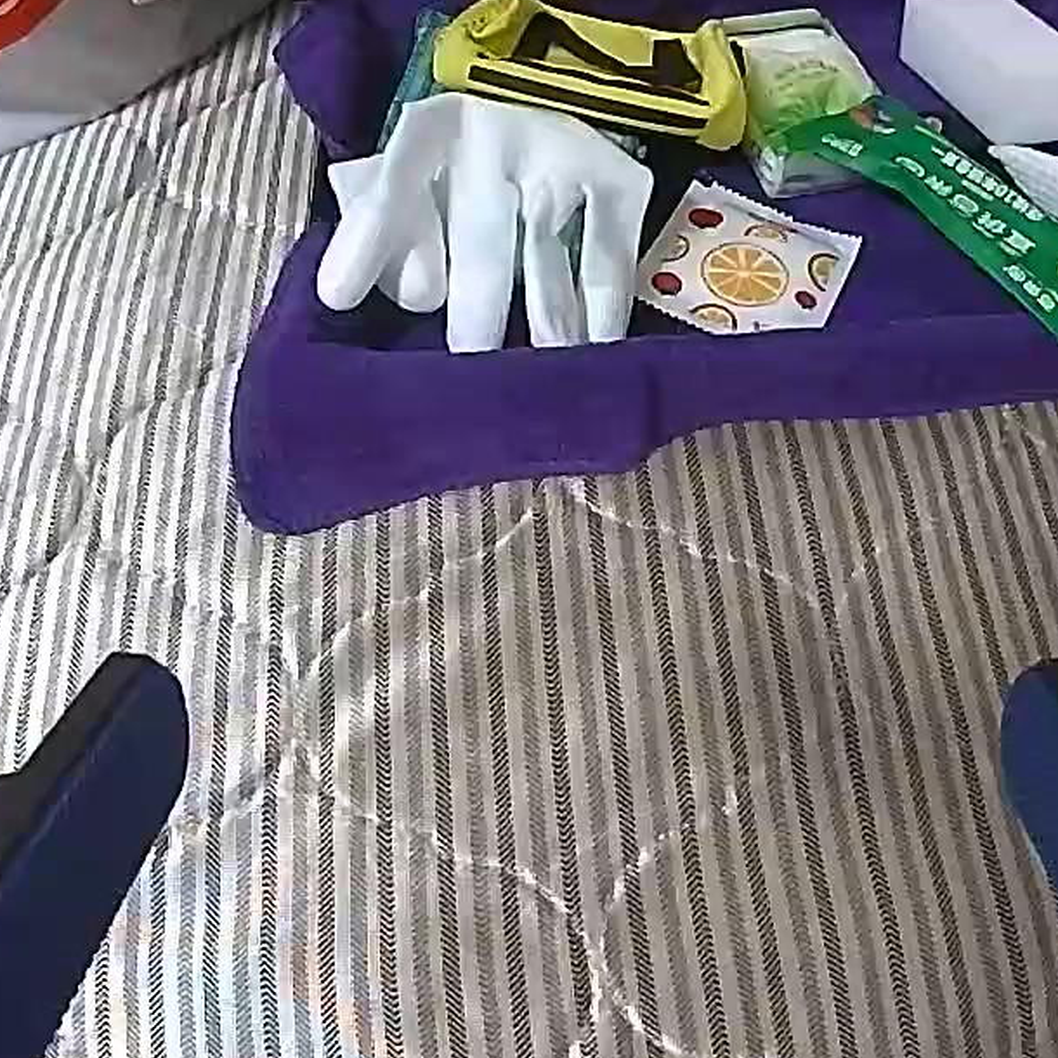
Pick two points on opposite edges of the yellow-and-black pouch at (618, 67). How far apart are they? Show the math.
Physical span ≈ 10.3 cm
Edges: (438, 29), (747, 94)
Span in pixels = √((747 - 438)² + (94 - 29)²) = 316 px
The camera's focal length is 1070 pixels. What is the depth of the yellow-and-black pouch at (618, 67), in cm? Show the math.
Distance = focal length · physical span / span in pixels = 1070 · 10.3 / 316 = 34.9 cm
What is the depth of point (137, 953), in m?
0.233
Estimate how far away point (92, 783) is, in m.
0.087
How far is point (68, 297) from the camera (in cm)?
36.3
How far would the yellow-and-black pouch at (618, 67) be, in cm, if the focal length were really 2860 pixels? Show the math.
Distance = focal length · physical span / span in pixels = 2860 · 10.3 / 316 = 93.2 cm
